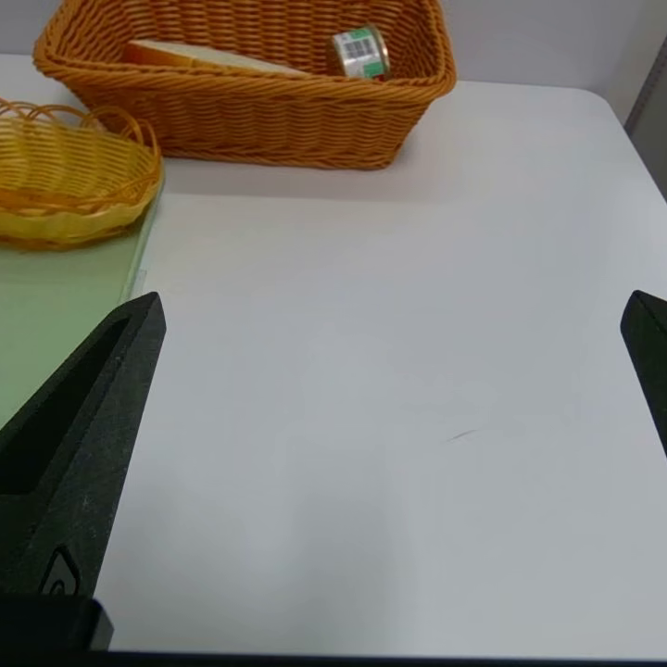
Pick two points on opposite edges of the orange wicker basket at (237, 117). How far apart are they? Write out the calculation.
True span ≈ 26.1 cm
Edge pixels: (66, 84), (453, 84)
Apparent span = 453 - 66 = 387 px
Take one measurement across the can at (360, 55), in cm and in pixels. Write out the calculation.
True span ≈ 4.6 cm
Edge pixels: (329, 61), (387, 50)
Apparent span = sqrt((387 - 329)^2 + (61 - 50)^2) = 59 px
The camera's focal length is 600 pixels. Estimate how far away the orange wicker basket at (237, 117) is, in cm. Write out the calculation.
Distance = focal length * true span / apparent span = 600 * 26.1 / 387 = 40.5 cm
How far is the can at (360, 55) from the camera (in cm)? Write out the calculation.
Distance = focal length * true span / apparent span = 600 * 4.6 / 59 = 46.8 cm
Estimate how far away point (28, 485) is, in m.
0.079
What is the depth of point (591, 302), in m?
0.405
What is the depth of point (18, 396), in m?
0.328
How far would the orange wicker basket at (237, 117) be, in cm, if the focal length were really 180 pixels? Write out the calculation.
Distance = focal length * true span / apparent span = 180 * 26.1 / 387 = 12.1 cm
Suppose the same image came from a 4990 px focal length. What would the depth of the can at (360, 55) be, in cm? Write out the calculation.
Distance = focal length * true span / apparent span = 4990 * 4.6 / 59 = 389.1 cm
